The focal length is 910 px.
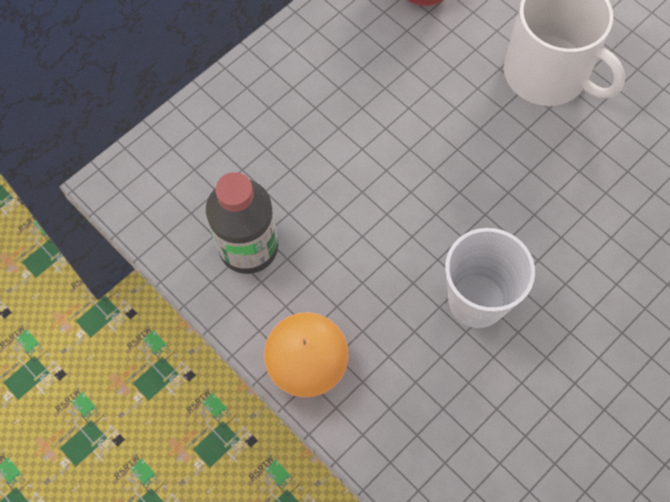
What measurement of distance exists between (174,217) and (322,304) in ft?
0.552

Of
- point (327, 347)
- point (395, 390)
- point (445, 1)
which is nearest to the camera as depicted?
point (327, 347)

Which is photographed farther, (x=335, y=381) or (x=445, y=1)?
(x=445, y=1)

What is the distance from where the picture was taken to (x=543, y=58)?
848 millimetres

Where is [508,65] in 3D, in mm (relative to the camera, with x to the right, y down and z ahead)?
(174, -186, 909)

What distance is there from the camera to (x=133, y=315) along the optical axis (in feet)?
5.861

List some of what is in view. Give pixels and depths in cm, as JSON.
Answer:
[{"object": "mug", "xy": [555, 66], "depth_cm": 85.2}, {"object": "cup", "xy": [487, 276], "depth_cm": 83.7}, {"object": "bottle", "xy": [242, 223], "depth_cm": 76.2}]

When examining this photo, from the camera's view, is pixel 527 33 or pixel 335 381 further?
pixel 527 33

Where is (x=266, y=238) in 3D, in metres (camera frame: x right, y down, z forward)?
(-0.060, -0.011, 0.797)

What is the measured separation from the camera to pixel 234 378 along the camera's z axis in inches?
68.35

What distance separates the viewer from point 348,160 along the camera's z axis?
2.930 ft

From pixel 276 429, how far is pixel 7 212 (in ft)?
2.375

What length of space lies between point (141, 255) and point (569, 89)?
446mm

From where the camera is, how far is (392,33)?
95.0 cm

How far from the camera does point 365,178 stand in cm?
88.5

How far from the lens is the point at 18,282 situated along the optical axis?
1.816 metres

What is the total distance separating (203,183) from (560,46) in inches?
15.46

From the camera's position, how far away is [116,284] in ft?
5.934
